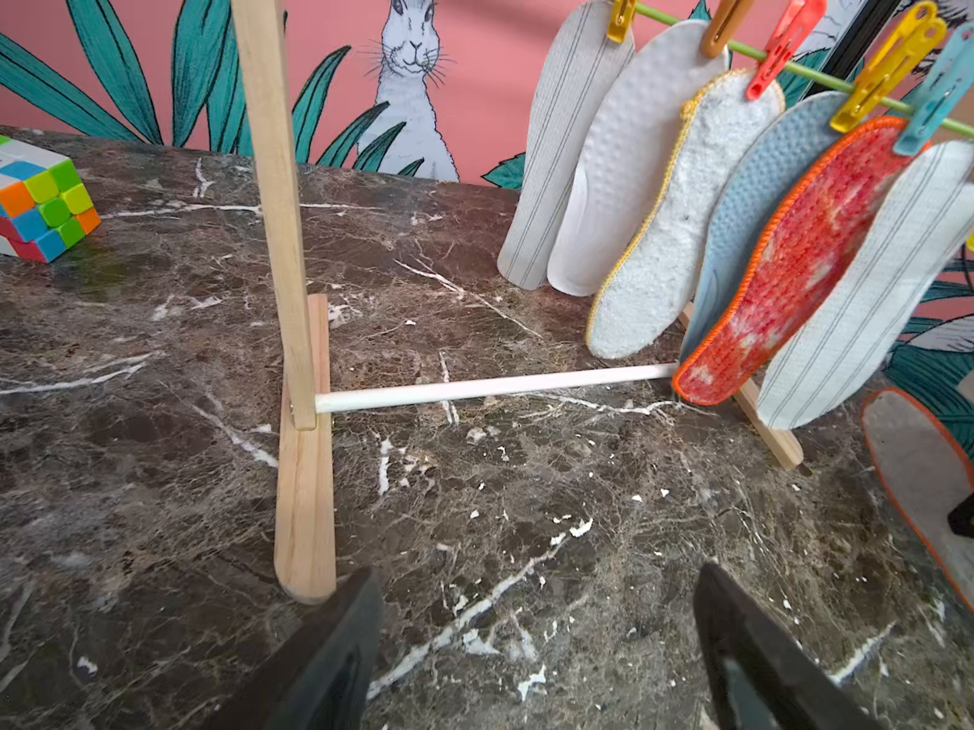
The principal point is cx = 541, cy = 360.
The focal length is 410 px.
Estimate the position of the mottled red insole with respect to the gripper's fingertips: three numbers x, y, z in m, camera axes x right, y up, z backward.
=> [0.182, 0.125, -0.166]
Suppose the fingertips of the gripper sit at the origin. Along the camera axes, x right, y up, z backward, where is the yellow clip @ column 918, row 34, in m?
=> [0.180, 0.190, -0.096]
